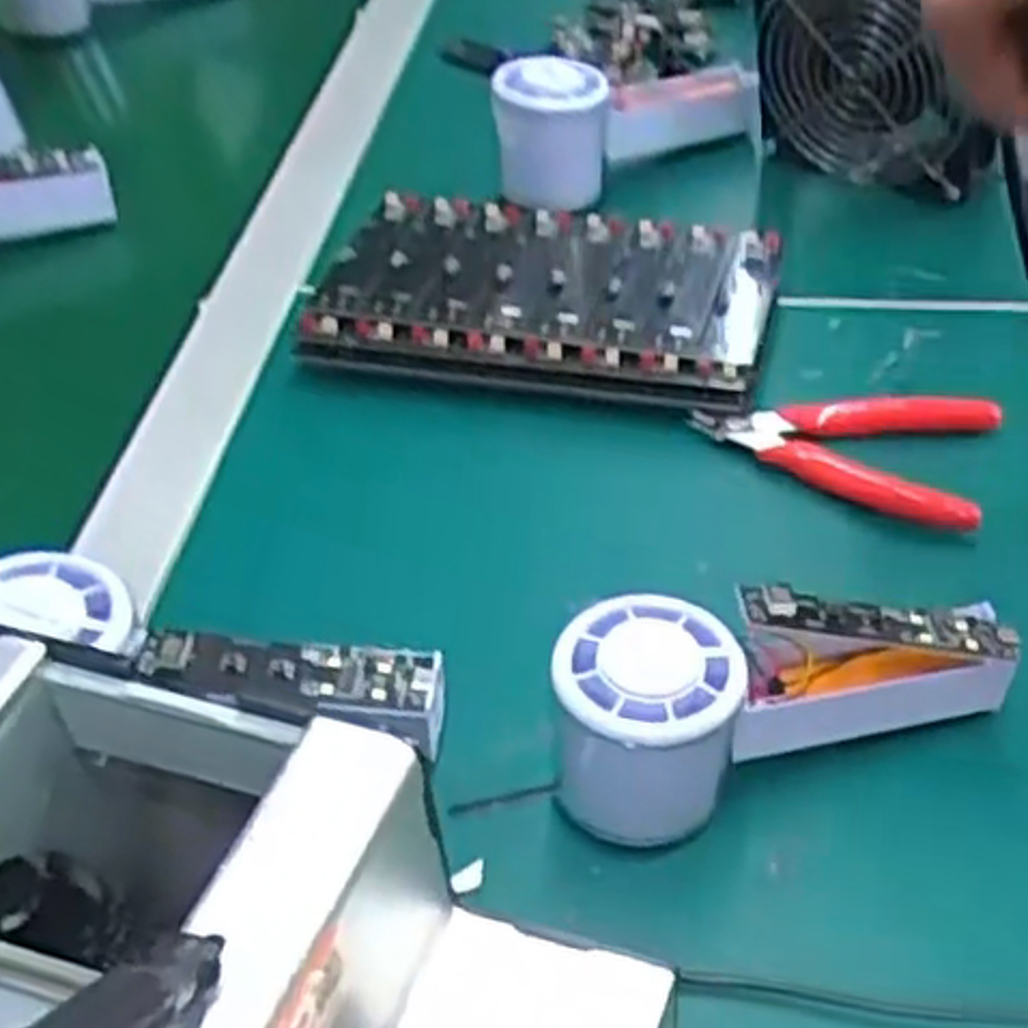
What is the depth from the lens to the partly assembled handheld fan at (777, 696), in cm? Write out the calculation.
Edges: (550, 685), (1018, 661)
True size across the line of sight ~ 14.9 cm
Apparent size = sqrt((1018 - 550)**2 + (685 - 661)**2) = 469 px
Focal length ~ 1320 px
Depth = focal length * true size / apparent size = 1320 * 14.9 / 469 = 41.9 cm
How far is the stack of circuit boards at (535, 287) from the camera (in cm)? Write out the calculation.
Edges: (318, 281), (766, 333)
True size across the line of sight ~ 19.9 cm
Apparent size = sqrt((766 - 318)**2 + (333 - 281)**2) = 451 px
Depth = focal length * true size / apparent size = 1320 * 19.9 / 451 = 58.2 cm
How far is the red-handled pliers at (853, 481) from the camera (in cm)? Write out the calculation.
Edges: (688, 422), (1002, 412)
True size across the line of sight ~ 12.7 cm
Apparent size = sqrt((1002 - 688)**2 + (422 - 412)**2) = 314 px
Depth = focal length * true size / apparent size = 1320 * 12.7 / 314 = 53.4 cm
